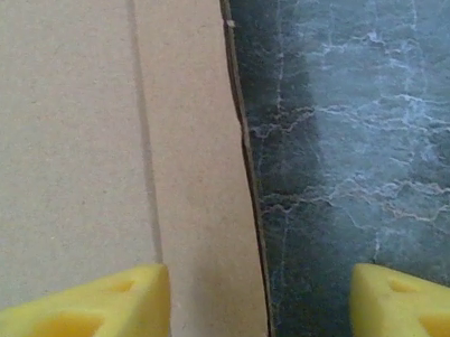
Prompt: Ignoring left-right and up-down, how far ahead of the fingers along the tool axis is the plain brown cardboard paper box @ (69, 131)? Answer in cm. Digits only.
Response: 5.1

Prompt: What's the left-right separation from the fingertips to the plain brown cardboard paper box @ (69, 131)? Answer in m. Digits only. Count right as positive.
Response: -0.059

